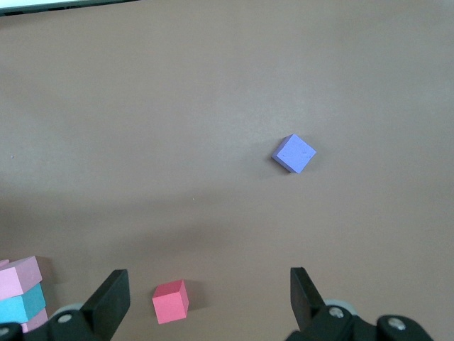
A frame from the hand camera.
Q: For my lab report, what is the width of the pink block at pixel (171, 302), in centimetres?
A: Around 7.3 centimeters.
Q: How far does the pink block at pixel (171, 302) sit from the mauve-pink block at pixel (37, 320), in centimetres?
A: Around 30.1 centimeters.
